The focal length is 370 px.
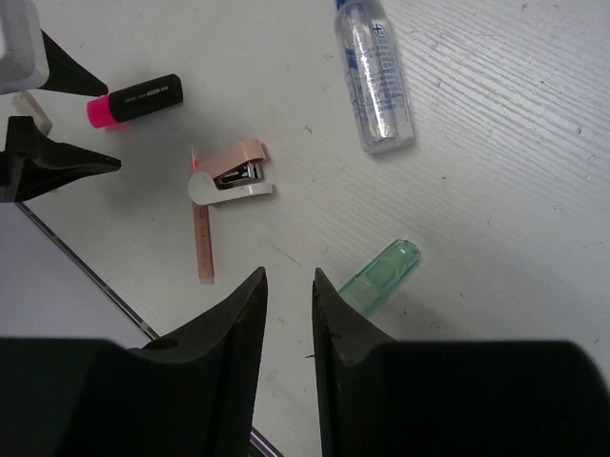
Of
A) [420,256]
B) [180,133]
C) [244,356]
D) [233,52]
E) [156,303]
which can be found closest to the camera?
[244,356]

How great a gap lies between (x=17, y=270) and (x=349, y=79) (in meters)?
0.474

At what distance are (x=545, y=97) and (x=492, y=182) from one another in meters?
0.053

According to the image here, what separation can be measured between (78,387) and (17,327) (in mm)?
582

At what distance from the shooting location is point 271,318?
0.308 metres

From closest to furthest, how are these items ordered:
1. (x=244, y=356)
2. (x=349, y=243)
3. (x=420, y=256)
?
(x=244, y=356) → (x=420, y=256) → (x=349, y=243)

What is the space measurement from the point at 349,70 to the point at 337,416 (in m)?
0.214

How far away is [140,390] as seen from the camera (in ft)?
0.150

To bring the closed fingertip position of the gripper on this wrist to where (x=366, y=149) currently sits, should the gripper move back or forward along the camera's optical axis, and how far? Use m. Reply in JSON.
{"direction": "forward", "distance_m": 0.085}

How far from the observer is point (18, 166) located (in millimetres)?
204

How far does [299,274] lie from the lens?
0.954 ft

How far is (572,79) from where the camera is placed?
0.658ft

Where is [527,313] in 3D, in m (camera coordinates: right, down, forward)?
(0.135, 0.048, 0.225)

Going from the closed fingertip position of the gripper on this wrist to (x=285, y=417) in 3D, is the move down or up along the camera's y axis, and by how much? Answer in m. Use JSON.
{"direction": "down", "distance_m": 0.140}

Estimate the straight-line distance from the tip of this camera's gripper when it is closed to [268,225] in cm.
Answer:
15.1

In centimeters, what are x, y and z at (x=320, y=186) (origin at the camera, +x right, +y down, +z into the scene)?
(1.1, -3.5, 27.3)

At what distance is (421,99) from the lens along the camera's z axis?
9.25 inches

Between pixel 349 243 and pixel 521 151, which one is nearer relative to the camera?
pixel 521 151

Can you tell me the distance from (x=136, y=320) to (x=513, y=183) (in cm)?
35.7

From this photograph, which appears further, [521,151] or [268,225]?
[268,225]

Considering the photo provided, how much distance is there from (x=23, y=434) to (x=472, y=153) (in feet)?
0.795

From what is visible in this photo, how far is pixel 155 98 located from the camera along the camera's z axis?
1.034 ft

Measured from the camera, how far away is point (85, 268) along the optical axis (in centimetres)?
40.6

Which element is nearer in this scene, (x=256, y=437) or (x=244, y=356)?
(x=244, y=356)

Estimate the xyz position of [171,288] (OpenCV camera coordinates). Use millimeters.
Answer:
(-128, 52, 354)

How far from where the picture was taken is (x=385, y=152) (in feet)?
0.818

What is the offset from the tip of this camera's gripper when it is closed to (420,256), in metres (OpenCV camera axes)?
(0.083, -0.002, 0.099)
